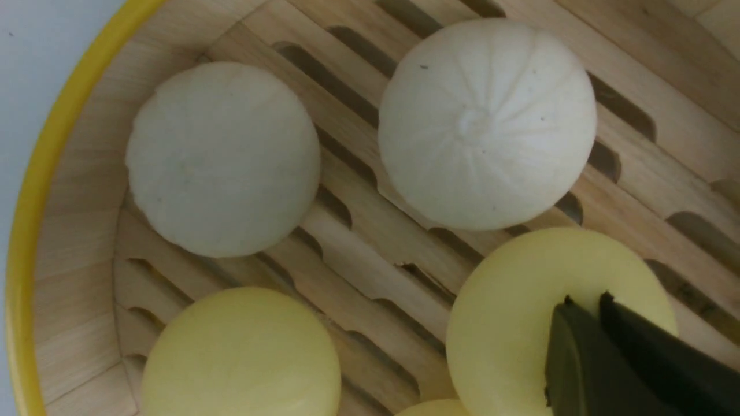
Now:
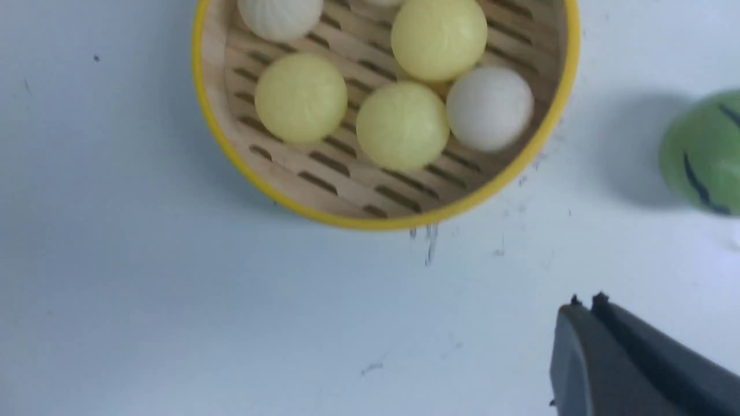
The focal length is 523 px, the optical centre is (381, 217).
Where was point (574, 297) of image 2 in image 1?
out of view
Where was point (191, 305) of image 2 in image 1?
out of view
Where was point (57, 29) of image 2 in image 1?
out of view
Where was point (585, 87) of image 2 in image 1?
out of view
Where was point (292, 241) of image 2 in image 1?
out of view
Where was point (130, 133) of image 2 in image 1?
out of view
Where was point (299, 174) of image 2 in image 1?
out of view
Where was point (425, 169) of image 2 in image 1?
out of view
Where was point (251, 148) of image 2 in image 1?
out of view
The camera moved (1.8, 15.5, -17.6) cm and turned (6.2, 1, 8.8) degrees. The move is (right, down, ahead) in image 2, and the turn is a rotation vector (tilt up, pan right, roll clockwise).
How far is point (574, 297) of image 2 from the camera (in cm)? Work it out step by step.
Match in image 1: out of view, so can't triangulate
Depth ≈ 34.4 cm
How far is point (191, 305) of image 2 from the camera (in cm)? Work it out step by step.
Match in image 1: out of view, so can't triangulate
Depth ≈ 39.3 cm
